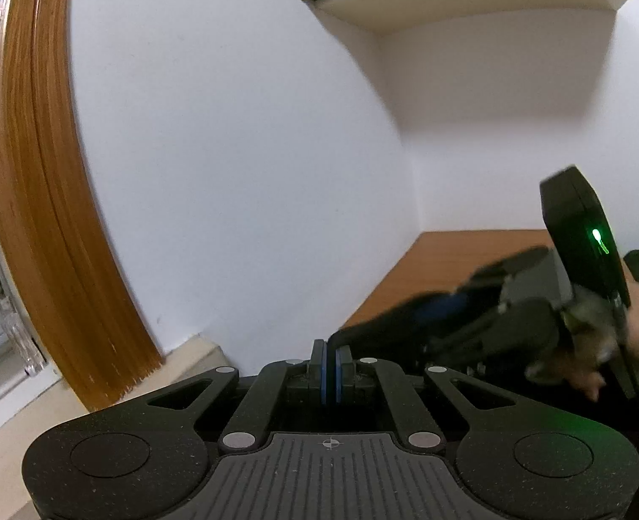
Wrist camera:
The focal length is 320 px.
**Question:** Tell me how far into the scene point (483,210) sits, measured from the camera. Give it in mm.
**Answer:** 580 millimetres.

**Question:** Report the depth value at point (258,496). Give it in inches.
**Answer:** 1.7 inches.

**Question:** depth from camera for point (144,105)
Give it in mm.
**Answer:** 222 millimetres.

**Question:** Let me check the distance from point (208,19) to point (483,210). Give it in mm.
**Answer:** 574 millimetres.

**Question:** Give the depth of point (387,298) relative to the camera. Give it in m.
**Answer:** 0.448 metres.

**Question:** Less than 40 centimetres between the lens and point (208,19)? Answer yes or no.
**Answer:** Yes.

